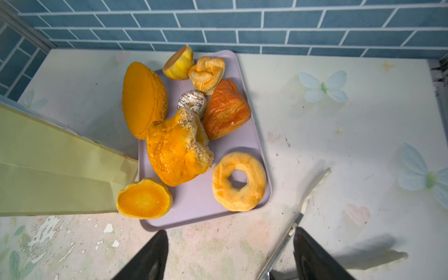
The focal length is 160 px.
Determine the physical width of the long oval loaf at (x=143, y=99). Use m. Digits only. 0.103
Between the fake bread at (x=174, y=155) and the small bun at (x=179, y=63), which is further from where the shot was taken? small bun
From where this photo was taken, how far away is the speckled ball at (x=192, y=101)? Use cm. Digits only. 36.6
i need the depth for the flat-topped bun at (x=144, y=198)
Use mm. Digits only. 289
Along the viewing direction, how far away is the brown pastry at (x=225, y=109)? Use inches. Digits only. 13.0
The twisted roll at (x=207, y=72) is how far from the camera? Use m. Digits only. 0.363
